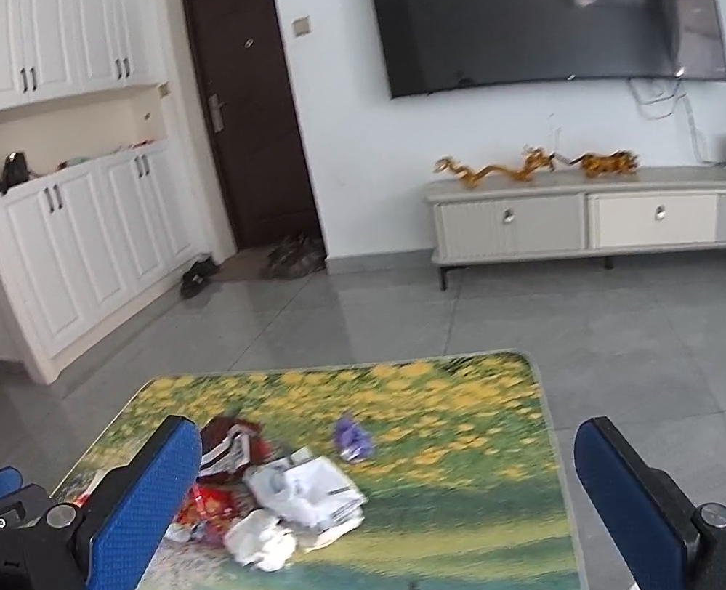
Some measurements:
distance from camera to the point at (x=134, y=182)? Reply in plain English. The depth is 7.8 ft.
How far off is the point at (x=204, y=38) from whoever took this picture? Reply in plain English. The depth is 8.4 ft.
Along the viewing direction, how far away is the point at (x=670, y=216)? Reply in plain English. Depth: 4.8 ft.
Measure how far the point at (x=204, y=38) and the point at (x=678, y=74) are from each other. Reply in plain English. I get 9.2 ft.
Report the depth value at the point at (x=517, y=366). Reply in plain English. About 1.7 ft.
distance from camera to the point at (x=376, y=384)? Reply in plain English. That's 1.8 ft.
